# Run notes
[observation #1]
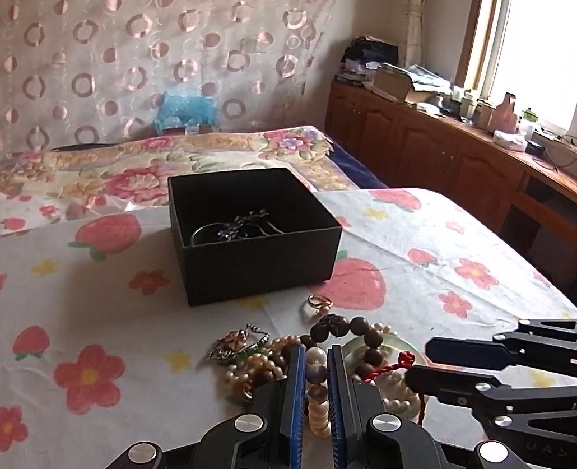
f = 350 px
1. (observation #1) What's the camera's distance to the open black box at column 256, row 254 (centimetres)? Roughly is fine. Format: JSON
{"value_cm": 26}
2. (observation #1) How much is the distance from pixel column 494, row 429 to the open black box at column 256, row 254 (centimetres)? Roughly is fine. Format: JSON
{"value_cm": 20}
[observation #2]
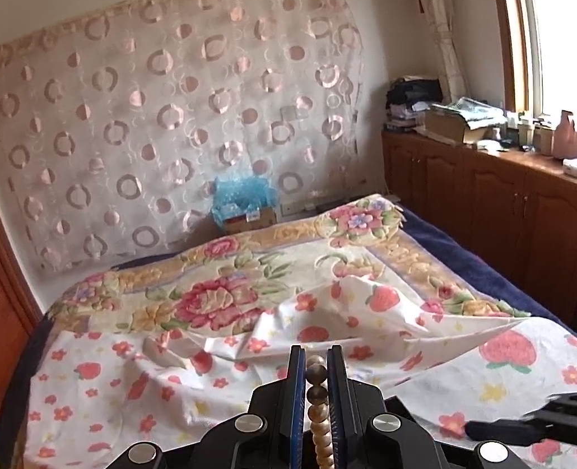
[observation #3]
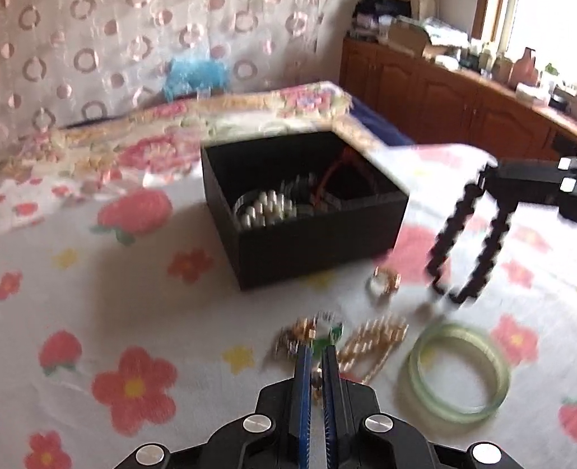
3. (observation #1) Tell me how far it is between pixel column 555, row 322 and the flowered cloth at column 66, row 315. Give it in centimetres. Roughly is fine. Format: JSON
{"value_cm": 36}
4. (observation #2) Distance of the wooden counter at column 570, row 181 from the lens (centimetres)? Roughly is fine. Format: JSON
{"value_cm": 97}
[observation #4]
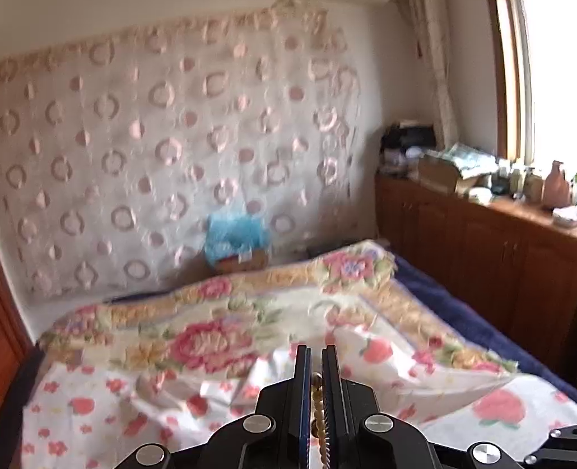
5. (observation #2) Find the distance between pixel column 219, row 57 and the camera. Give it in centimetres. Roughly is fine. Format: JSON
{"value_cm": 174}
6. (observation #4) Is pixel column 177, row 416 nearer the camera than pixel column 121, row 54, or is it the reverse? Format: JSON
{"value": "pixel column 177, row 416"}
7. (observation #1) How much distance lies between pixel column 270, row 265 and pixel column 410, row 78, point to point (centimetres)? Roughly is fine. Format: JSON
{"value_cm": 171}
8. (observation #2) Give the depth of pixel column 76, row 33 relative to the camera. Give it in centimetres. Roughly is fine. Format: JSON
{"value_cm": 141}
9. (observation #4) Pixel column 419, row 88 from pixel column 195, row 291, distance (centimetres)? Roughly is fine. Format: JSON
{"value_cm": 193}
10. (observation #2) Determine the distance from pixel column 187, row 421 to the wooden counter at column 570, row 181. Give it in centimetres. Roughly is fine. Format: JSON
{"value_cm": 143}
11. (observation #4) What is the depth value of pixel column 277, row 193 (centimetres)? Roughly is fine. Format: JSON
{"value_cm": 210}
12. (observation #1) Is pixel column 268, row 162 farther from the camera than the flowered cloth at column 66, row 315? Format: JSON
{"value": true}
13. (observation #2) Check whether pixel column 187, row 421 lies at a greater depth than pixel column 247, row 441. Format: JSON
{"value": true}
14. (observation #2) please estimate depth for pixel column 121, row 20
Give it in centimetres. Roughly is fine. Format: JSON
{"value_cm": 148}
